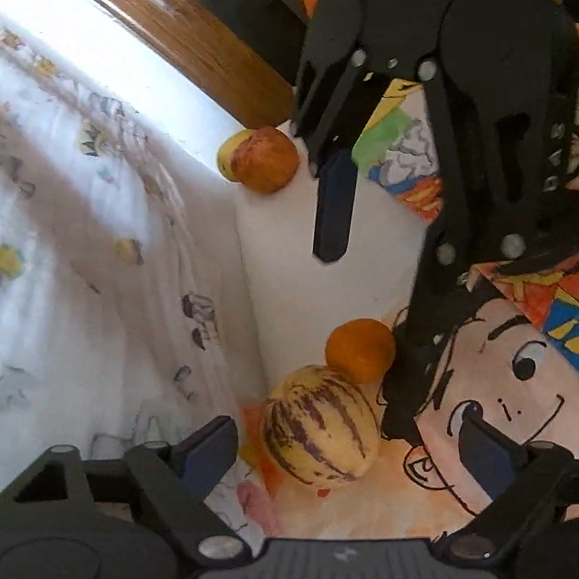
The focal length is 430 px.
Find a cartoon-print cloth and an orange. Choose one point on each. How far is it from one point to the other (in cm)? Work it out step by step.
Cartoon-print cloth: at (49, 300), depth ≈ 11.7 cm
Orange: at (360, 346), depth ≈ 19.0 cm
Difference in the image plane ≈ 10.6 cm
Depth difference = 19.0 - 11.7 = 7.3 cm
Total distance = sqrt(difference in the image plane^2 + depth difference^2) = sqrt(10.6^2 + 7.3^2) = 12.9 cm
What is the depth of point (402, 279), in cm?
22.3
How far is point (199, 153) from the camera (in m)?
0.463
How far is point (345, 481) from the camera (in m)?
0.164
